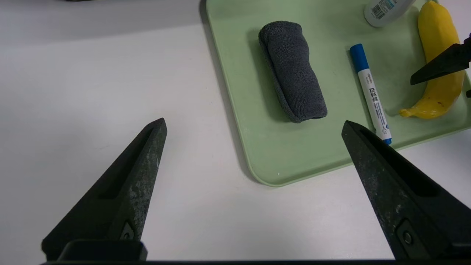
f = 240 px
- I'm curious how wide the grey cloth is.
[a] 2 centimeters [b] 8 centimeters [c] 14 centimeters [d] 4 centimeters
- [d] 4 centimeters
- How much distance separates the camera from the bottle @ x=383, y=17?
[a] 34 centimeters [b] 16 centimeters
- [a] 34 centimeters
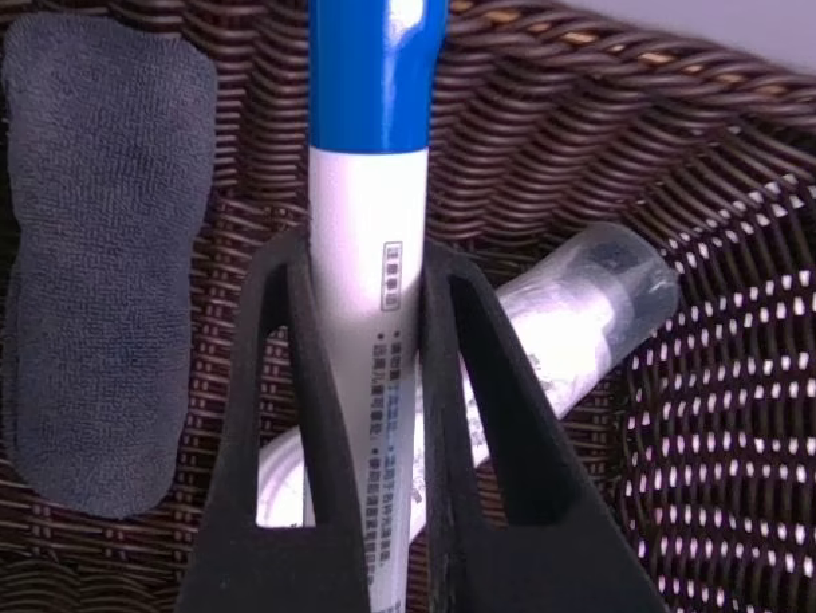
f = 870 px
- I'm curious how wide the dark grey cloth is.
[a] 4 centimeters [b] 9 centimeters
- [a] 4 centimeters
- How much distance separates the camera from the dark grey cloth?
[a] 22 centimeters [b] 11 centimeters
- [a] 22 centimeters
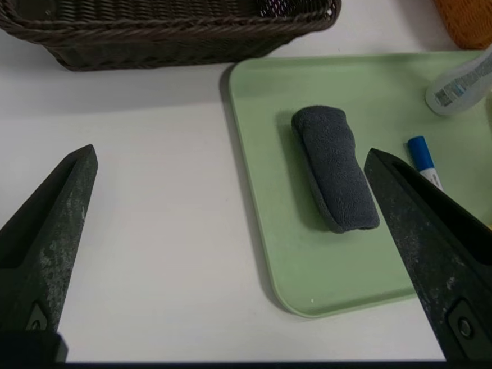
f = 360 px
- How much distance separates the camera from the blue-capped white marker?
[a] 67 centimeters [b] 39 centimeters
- [b] 39 centimeters
